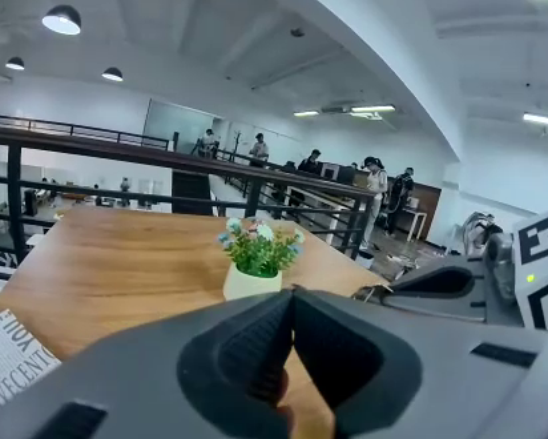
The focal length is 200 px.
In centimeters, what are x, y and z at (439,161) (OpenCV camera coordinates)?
(366.0, -117.4, 349.2)

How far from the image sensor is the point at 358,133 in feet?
15.448

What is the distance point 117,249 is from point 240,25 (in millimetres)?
4327

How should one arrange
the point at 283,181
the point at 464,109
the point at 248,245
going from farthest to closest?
the point at 464,109 → the point at 283,181 → the point at 248,245

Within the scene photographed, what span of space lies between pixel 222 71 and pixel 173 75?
136.9 centimetres

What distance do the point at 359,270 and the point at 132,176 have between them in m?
5.728

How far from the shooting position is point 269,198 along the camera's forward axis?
3584 millimetres

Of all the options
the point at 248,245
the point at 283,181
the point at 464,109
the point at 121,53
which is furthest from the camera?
the point at 121,53

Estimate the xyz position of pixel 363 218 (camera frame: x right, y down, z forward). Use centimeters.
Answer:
(87.5, 0.9, 185.9)

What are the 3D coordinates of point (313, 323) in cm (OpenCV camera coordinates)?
(1.8, 4.9, 9.0)

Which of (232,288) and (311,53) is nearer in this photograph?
(232,288)

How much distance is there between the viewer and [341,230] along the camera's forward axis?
6.120 ft

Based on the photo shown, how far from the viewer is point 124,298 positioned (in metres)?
0.333

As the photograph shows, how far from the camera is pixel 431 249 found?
349.1 cm

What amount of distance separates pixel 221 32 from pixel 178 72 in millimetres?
1966

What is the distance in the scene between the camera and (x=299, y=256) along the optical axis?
70.9 centimetres

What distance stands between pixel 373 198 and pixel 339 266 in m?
1.381

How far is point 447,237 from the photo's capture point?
11.210 feet

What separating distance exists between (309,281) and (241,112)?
19.233 feet

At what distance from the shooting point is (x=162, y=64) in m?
3.992

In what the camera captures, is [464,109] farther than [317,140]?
No

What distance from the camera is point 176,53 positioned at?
3990 millimetres

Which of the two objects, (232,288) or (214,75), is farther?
(214,75)
